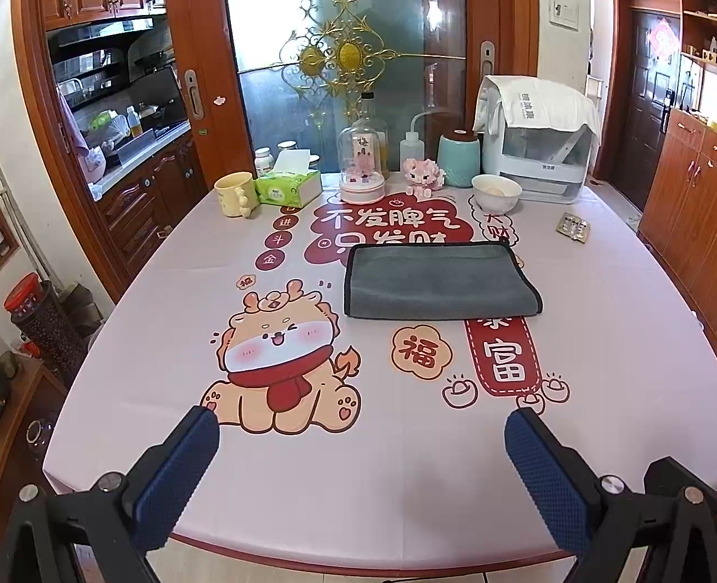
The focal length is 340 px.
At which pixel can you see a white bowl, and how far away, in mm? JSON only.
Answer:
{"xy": [496, 194], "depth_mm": 704}

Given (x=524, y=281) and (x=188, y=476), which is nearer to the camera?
(x=188, y=476)

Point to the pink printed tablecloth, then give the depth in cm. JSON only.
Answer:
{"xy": [305, 465], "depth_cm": 33.7}

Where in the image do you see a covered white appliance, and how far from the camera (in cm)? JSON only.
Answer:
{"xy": [541, 140], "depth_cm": 64.9}

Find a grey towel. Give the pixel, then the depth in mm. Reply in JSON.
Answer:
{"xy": [441, 281], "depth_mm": 526}

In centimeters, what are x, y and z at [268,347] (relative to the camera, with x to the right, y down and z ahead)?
(-12.8, 7.9, 46.7)

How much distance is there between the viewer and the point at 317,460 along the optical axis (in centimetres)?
34.0

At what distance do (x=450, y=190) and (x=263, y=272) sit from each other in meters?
0.50

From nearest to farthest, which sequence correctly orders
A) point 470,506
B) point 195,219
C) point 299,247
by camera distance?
point 470,506 < point 299,247 < point 195,219

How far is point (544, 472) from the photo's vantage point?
0.247ft

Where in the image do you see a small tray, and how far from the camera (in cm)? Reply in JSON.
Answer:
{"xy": [572, 227], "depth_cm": 65.7}

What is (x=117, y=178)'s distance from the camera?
1271 mm

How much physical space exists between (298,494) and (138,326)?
0.42m

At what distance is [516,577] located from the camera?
2.226ft

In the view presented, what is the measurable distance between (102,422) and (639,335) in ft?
2.82

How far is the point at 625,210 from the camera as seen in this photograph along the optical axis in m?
2.26

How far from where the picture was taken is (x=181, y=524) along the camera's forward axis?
27.7cm

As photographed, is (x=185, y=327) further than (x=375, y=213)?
No

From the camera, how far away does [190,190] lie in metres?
1.95

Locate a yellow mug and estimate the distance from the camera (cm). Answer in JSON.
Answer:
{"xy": [234, 194], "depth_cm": 71.3}

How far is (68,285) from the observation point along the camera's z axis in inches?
47.85

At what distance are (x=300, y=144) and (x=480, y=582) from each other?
1404 millimetres

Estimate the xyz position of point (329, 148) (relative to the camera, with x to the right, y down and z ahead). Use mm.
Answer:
(-82, -408, 913)
